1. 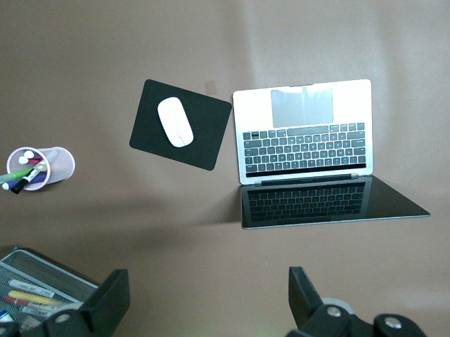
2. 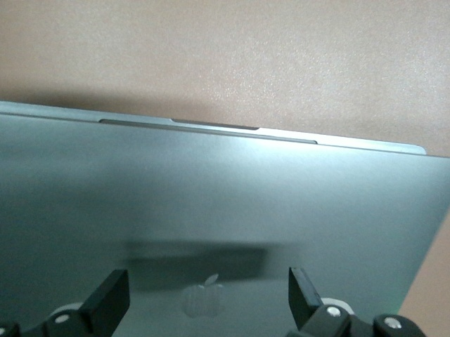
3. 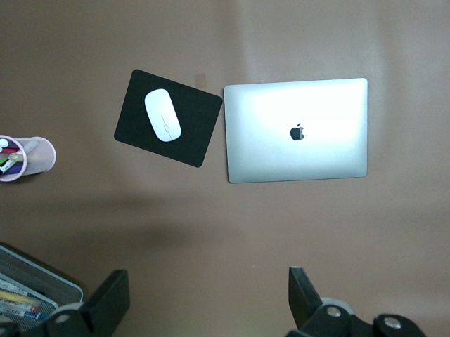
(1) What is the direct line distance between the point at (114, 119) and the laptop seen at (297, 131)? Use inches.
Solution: approximately 15.7 in
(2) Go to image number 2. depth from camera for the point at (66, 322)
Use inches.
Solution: approximately 4.0 in
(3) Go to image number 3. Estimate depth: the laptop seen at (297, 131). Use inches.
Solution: approximately 23.0 in
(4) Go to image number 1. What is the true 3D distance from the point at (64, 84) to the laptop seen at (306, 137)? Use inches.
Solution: approximately 22.3 in
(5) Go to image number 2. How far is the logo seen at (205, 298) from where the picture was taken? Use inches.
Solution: approximately 7.3 in
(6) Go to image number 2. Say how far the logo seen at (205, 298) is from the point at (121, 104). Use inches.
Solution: approximately 5.4 in
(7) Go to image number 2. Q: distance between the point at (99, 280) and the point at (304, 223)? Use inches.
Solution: approximately 5.3 in
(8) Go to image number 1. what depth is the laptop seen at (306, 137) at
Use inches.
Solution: approximately 24.1 in
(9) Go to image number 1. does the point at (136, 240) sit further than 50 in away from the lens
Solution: no
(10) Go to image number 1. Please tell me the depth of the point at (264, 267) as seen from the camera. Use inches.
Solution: approximately 25.9 in
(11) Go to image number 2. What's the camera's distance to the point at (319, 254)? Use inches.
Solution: approximately 7.4 in
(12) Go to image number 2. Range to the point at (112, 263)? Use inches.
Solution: approximately 6.6 in
